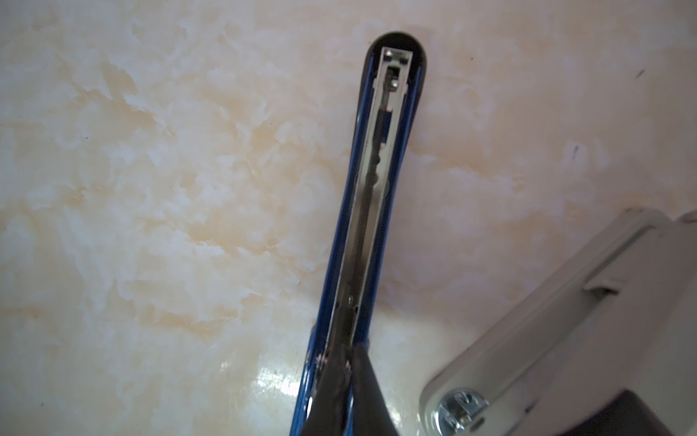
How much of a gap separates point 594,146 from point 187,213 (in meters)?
0.225

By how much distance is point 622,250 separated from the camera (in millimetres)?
118

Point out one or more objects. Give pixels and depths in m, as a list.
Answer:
- pale grey stapler (547, 321): 0.126 m

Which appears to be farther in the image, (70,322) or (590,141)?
(70,322)

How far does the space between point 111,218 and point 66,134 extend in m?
0.058

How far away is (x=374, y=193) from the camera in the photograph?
11.4 cm

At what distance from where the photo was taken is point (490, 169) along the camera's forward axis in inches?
5.14

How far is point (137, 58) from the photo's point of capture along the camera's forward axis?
148 mm

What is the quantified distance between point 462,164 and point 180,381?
7.84 inches

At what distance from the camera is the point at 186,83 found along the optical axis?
14.5 cm

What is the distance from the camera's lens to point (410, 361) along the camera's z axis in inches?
5.23

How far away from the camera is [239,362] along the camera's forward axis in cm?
14.0

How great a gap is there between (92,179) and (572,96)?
27.7 cm

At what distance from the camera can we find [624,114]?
126mm

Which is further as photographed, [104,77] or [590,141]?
[104,77]

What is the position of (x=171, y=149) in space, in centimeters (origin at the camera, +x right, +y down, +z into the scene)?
(-10.6, -3.8, 14.5)

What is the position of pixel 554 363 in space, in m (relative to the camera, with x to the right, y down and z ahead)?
(0.107, 0.071, 0.127)
